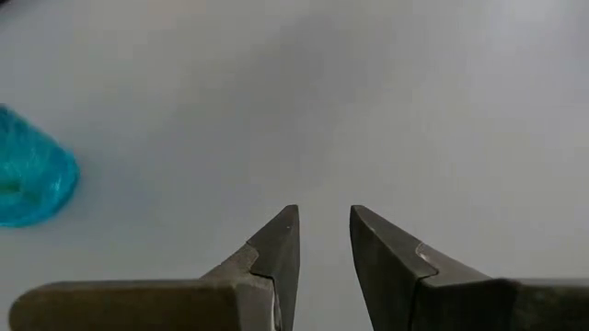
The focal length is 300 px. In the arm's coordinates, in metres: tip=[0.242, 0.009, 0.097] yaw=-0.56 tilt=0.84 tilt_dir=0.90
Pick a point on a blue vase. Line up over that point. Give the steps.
Blue vase: at (40, 171)
Going straight down, the gripper lands at: (294, 268)
Offset right in the picture ≈ -0.168 m
Offset up in the picture ≈ 0.052 m
Picture right, in the arm's axes = (cos(yaw), sin(yaw)) = (cos(-0.56), sin(-0.56)) = (0.847, -0.531)
Picture up, in the arm's axes = (-sin(yaw), cos(yaw)) = (0.531, 0.847)
Move = offset right × picture right + offset up × picture up = -0.168 × (0.847, -0.531) + 0.052 × (0.531, 0.847) = (-0.115, 0.133) m
New position = tip + move = (0.242, 0.009) + (-0.115, 0.133) = (0.127, 0.142) m
Distance to move = √((-0.115)² + 0.133²) = 0.176 m
Lined up before the move (within 0.02 m)? 0.176 ≥ 0.02, so no
